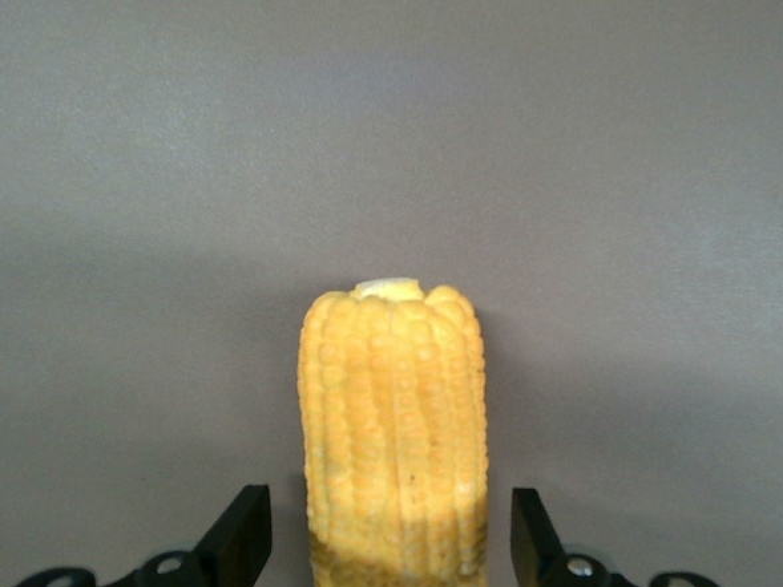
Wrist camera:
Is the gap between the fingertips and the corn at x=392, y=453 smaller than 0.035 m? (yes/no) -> no
